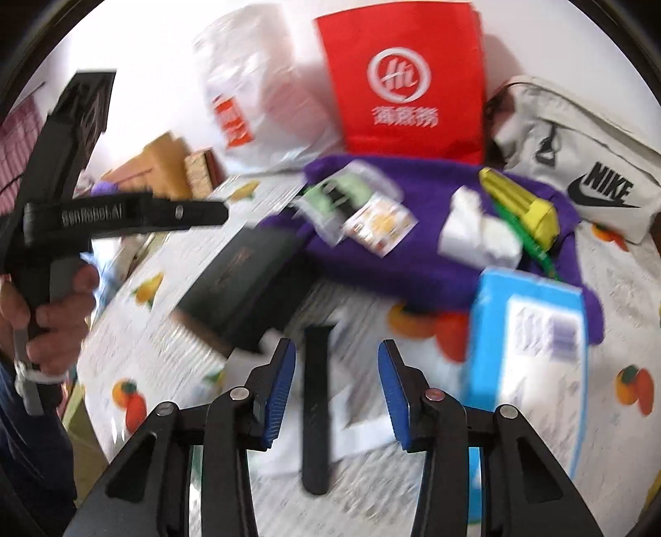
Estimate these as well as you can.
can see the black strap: True.
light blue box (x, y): (529, 351)
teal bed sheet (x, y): No teal bed sheet in this image.
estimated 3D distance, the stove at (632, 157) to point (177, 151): Not visible.
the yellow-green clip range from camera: 181 millimeters.
